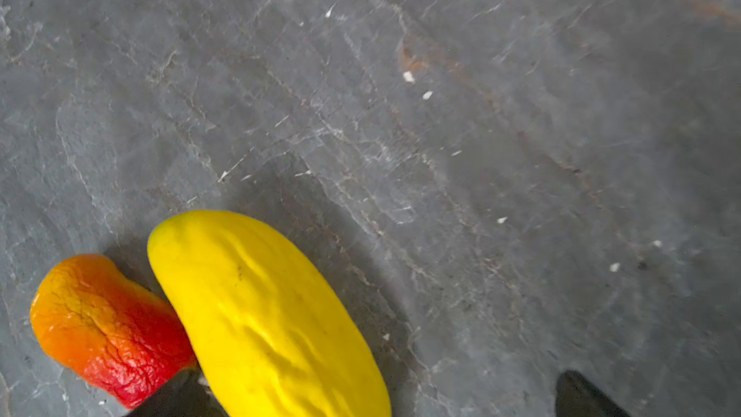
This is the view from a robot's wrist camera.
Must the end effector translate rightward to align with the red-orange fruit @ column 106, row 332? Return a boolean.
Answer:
False
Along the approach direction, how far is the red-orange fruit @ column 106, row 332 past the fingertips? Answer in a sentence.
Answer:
The along-axis distance from the fingertips to the red-orange fruit @ column 106, row 332 works out to 1.9 in.
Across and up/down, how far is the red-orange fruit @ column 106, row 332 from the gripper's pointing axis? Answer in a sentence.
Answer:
The alignment correction needed for the red-orange fruit @ column 106, row 332 in the end effector's frame is 4.7 in to the left and 1.5 in down.
